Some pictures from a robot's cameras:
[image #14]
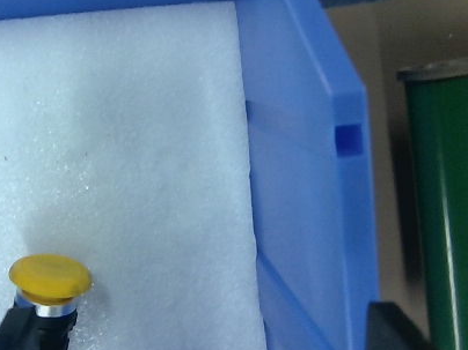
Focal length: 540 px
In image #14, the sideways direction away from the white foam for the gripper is right.
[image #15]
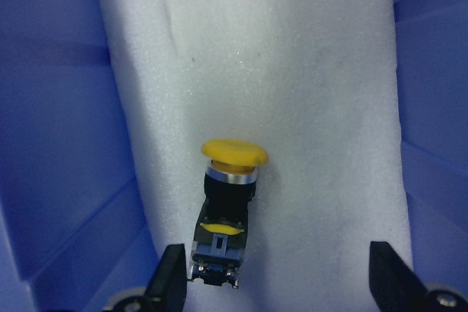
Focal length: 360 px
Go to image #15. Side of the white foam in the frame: right.
